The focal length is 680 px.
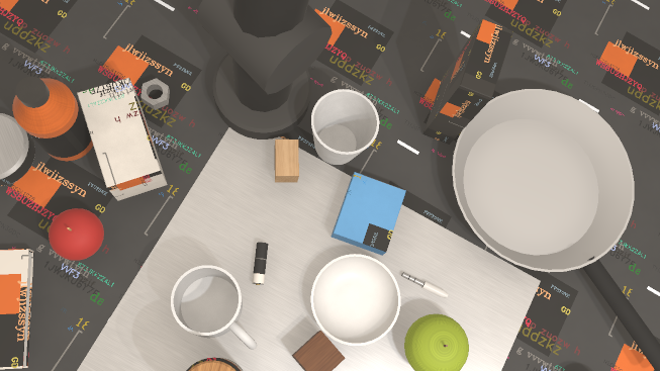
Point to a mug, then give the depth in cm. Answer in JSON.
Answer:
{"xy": [209, 303], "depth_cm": 81.5}

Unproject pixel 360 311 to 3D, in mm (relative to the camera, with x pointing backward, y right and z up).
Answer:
(-832, 37, -154)

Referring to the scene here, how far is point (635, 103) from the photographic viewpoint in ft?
3.12

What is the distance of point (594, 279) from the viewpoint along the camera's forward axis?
837 mm

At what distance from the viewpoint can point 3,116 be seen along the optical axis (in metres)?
0.81

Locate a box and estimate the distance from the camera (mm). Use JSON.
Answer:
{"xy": [121, 138], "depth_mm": 786}

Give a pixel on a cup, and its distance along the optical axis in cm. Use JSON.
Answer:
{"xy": [343, 125], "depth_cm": 89.0}

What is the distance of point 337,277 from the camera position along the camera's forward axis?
32.95 inches

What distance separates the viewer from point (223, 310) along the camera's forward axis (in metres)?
0.81

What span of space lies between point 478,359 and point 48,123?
0.57 metres

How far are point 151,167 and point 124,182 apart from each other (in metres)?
0.03

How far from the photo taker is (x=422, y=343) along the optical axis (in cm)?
77.2

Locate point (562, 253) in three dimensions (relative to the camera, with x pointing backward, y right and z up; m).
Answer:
(-0.874, 0.299, -0.087)

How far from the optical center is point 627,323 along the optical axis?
0.81 metres

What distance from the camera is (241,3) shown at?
63.3 centimetres
